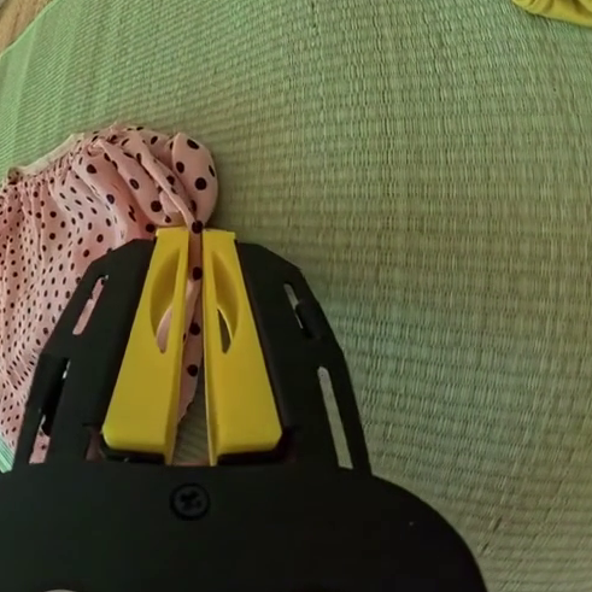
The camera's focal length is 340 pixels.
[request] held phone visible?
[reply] no
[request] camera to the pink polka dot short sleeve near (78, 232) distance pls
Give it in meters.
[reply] about 0.236 metres
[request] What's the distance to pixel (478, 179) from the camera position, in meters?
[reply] about 0.132 metres
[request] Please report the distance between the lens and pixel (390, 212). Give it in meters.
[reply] about 0.148 metres
